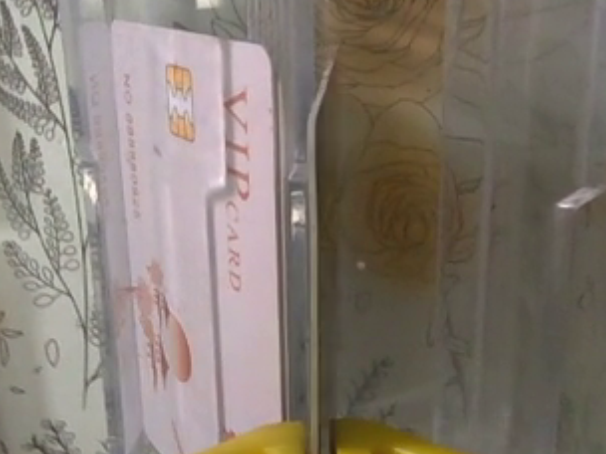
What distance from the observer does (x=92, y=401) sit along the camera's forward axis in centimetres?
17.7

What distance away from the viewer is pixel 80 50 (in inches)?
5.77

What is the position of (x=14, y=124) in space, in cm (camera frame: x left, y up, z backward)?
(5.8, 2.1, -15.7)

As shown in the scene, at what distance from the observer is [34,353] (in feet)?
0.576

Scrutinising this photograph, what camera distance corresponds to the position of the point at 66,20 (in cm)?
14.6

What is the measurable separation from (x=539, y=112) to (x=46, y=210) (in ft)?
0.328

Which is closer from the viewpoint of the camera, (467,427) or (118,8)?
(118,8)

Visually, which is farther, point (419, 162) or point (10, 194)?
point (10, 194)

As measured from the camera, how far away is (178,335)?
0.134m

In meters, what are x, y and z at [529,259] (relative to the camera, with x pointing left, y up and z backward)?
(-0.042, -0.006, -0.144)

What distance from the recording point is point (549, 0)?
127 millimetres

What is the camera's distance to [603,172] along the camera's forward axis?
0.449 feet

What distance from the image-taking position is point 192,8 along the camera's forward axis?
0.122 metres

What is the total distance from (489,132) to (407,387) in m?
0.053

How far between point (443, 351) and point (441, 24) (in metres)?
0.063

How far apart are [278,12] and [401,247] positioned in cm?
5.3

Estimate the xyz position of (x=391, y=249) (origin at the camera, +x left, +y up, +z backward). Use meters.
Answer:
(-0.017, -0.004, -0.147)

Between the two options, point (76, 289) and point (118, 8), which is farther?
point (76, 289)

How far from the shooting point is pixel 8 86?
0.154 m

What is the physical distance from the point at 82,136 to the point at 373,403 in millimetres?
78

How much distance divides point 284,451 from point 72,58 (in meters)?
0.096
